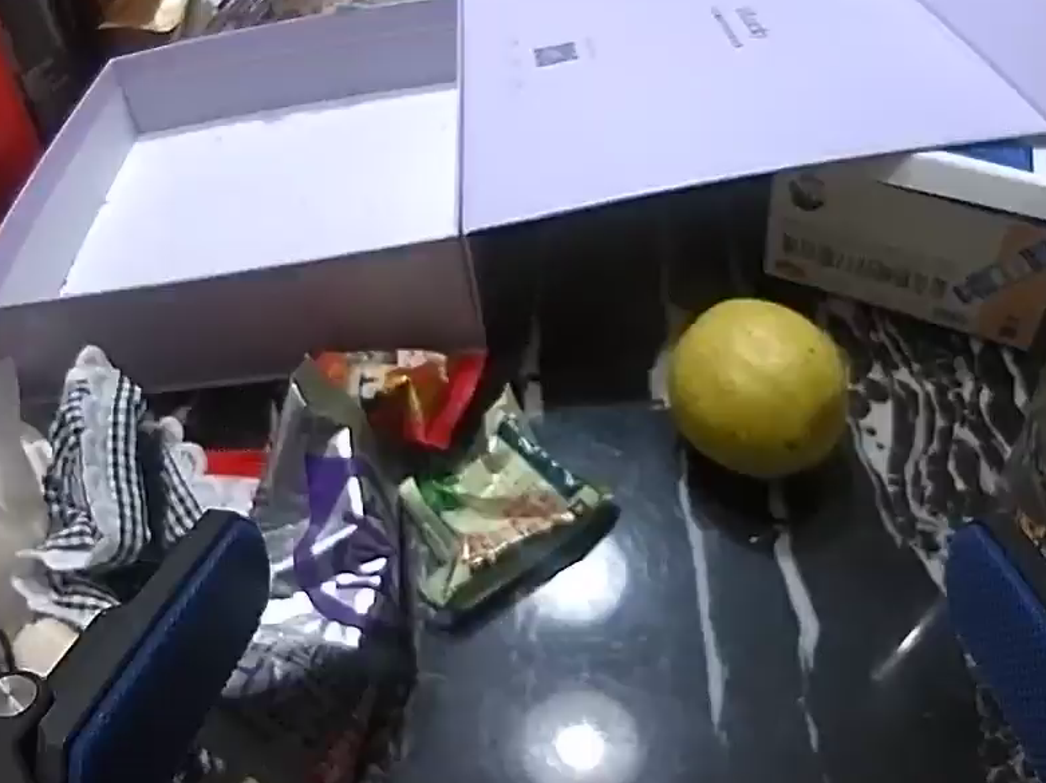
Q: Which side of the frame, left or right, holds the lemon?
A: right
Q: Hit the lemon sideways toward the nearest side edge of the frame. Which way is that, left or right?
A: right
